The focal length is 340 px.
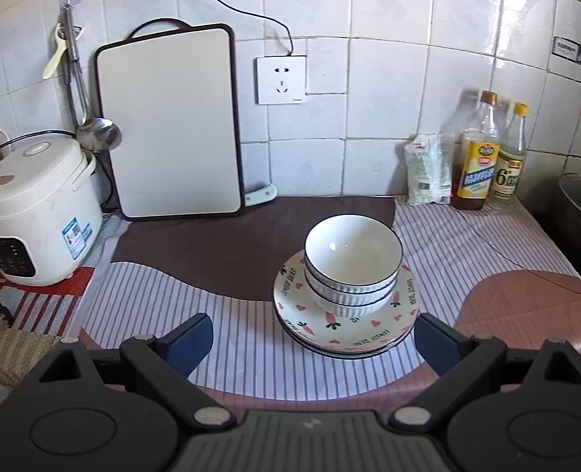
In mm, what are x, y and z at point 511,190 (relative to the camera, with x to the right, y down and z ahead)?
(498, -106, 651)

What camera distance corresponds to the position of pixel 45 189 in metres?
0.45

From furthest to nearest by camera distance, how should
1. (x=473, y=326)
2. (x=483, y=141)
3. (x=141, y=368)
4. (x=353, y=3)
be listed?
1. (x=483, y=141)
2. (x=353, y=3)
3. (x=473, y=326)
4. (x=141, y=368)

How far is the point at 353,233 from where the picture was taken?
449mm

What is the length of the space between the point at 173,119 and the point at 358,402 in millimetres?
557

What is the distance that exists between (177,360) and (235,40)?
0.58 meters

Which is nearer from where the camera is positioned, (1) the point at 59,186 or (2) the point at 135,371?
(2) the point at 135,371

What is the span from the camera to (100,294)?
52.4 centimetres

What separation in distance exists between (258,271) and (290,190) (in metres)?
0.24

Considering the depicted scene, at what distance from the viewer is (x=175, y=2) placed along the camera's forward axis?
1.569 ft

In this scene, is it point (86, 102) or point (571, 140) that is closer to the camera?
point (86, 102)

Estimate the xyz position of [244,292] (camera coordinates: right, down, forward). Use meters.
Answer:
(-0.072, 0.087, 0.527)

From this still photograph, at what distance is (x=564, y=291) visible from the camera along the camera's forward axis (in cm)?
48.2

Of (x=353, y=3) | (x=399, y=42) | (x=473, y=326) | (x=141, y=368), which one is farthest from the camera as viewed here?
(x=399, y=42)

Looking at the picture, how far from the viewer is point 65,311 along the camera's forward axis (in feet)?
1.62

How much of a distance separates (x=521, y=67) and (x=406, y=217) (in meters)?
0.43

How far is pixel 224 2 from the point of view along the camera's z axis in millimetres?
487

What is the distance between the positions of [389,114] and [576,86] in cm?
50.8

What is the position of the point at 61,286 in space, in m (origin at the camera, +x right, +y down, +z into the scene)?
(-0.436, 0.095, 0.537)

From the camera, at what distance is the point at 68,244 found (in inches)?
20.59

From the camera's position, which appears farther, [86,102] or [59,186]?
[86,102]

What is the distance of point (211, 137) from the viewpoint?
606 millimetres

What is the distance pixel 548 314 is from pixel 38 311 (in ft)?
2.96
